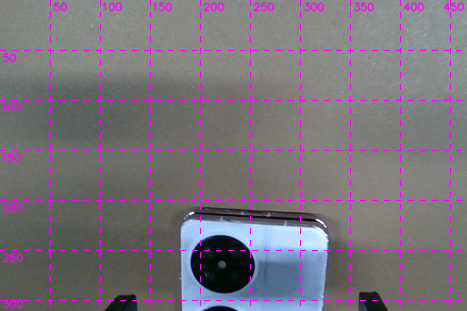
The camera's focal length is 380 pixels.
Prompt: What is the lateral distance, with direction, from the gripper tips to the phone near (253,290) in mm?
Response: 1mm to the right

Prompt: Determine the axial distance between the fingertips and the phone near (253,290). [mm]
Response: 21mm

